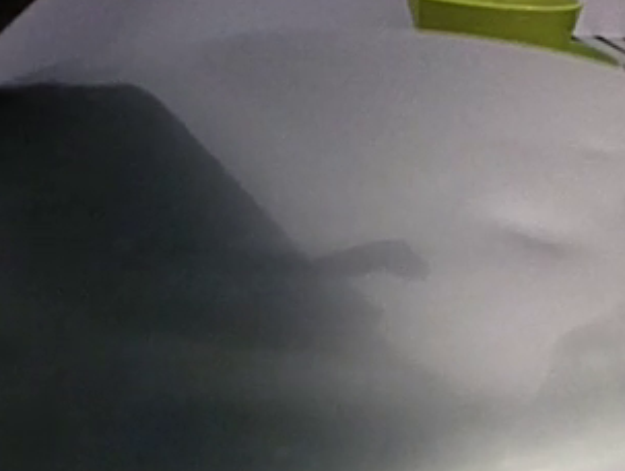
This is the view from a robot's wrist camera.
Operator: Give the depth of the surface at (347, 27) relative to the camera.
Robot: Roughly 55 centimeters
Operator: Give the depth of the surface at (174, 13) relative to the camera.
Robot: Roughly 54 centimeters
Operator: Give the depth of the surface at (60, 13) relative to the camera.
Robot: Roughly 53 centimeters
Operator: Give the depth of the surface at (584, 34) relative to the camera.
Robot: Roughly 57 centimeters
